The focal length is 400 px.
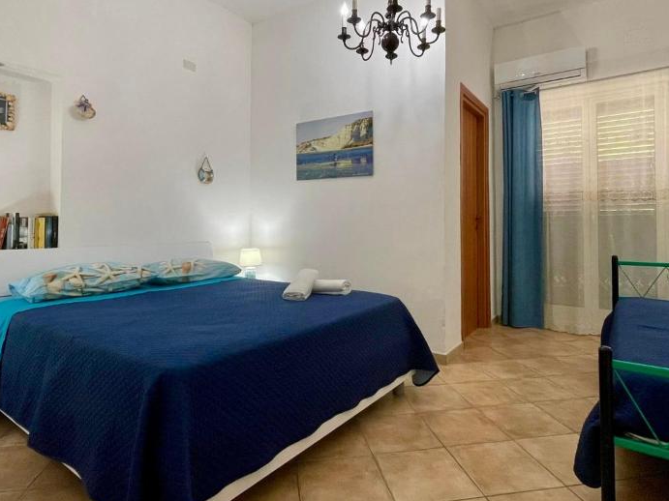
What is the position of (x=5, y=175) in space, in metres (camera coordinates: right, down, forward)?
(-2.23, -0.52, 2.72)

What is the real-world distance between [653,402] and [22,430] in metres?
2.82

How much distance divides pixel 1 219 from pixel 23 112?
775 mm

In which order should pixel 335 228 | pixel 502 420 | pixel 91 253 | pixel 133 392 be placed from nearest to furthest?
1. pixel 133 392
2. pixel 502 420
3. pixel 91 253
4. pixel 335 228

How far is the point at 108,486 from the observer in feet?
4.38

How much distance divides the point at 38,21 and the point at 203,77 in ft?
4.39

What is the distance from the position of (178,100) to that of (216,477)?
10.5 feet

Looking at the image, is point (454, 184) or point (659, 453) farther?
point (454, 184)

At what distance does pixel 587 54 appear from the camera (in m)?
3.62

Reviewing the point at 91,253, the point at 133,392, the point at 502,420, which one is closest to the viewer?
the point at 133,392

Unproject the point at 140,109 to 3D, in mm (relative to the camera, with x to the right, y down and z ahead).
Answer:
(-1608, -1186, 3282)

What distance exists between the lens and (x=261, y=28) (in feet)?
13.4

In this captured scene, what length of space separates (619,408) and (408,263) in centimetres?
190

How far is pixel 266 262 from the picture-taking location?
4176 mm

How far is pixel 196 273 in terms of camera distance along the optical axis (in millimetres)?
3133

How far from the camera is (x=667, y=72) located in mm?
3325

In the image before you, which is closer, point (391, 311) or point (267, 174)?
point (391, 311)

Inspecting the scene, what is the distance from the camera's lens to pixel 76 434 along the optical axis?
1.52 metres

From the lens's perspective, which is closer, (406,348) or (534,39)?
(406,348)

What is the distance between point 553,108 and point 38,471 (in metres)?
4.63

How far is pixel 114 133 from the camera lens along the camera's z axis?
3.14 meters

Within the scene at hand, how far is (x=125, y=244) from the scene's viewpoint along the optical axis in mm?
3242

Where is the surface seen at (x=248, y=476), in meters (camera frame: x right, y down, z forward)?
(-0.31, 0.79, 1.52)
